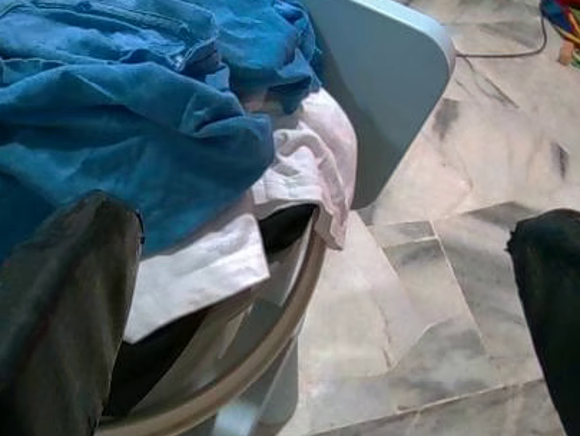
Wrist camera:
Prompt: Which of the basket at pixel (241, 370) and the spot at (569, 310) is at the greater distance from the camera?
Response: basket at pixel (241, 370)

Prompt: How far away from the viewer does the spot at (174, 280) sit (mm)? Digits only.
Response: 295

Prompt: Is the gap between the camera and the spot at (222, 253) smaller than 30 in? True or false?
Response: True.

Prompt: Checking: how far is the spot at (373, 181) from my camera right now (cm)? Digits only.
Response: 51.0

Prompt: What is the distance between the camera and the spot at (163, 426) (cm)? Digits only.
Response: 38.9

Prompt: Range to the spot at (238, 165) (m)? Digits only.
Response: 0.307

